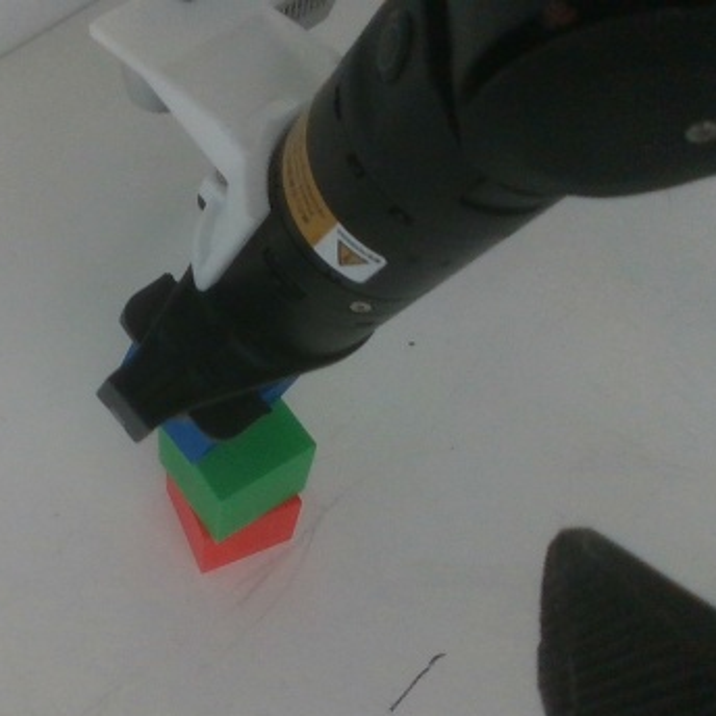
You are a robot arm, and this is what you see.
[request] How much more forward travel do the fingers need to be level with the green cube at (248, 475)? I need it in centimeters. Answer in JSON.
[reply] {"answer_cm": 26.0}
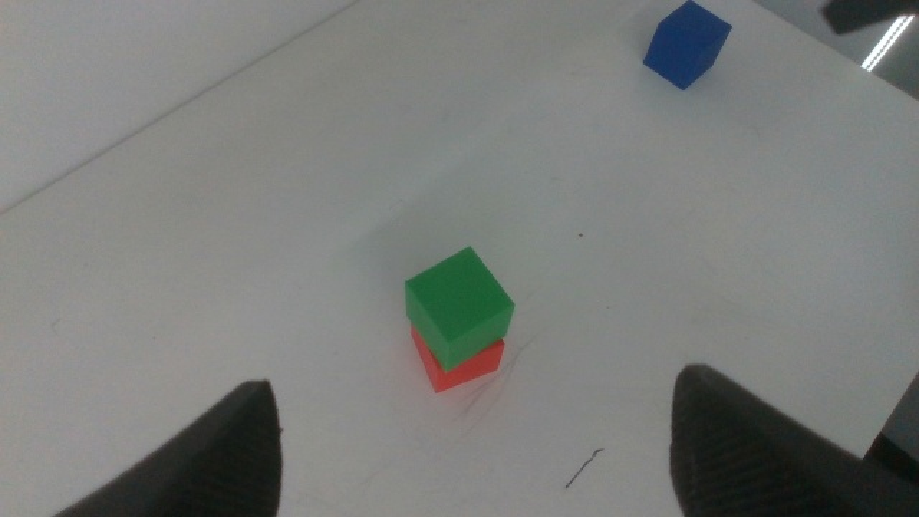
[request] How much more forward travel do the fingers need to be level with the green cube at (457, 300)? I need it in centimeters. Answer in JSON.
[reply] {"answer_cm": 27.1}
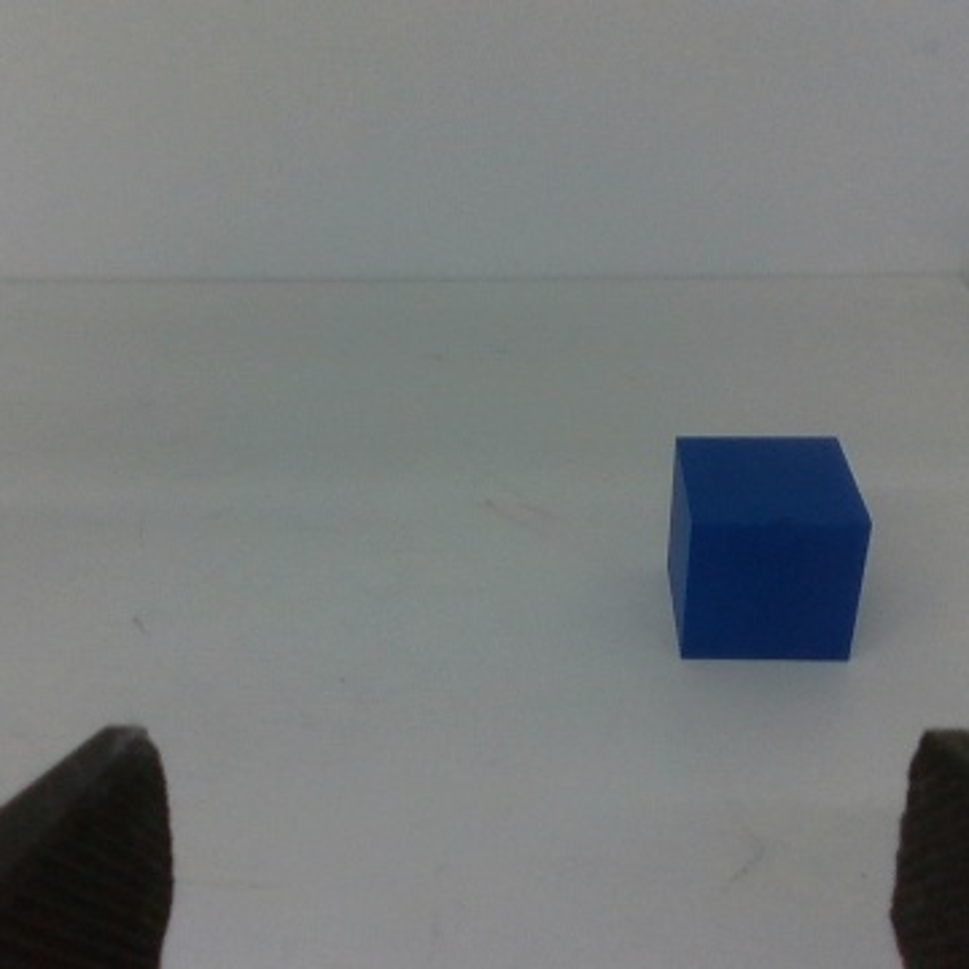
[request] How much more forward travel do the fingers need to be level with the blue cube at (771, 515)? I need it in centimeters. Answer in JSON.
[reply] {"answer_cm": 22.8}
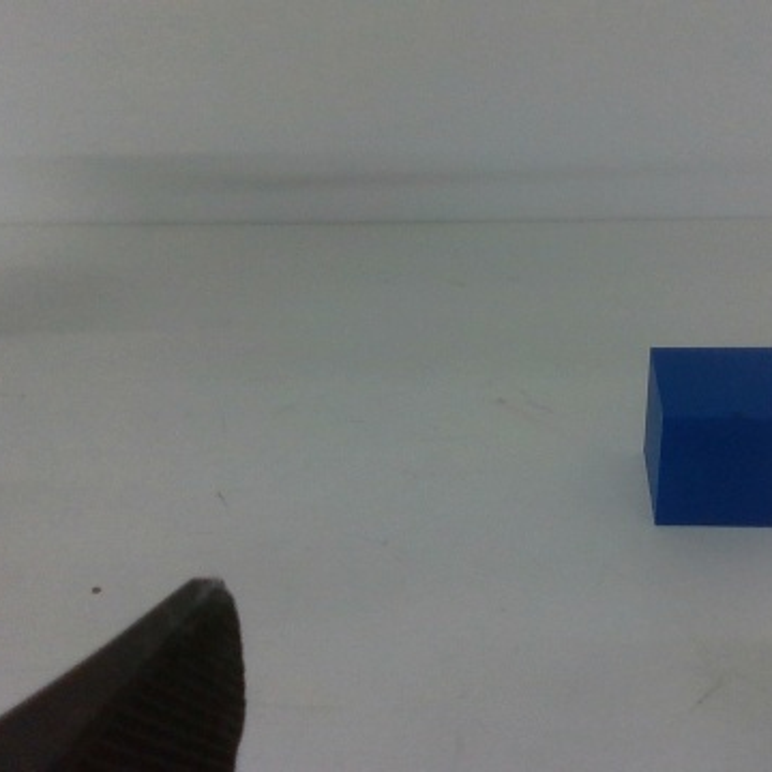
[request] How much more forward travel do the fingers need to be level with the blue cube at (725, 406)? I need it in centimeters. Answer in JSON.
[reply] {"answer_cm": 22.6}
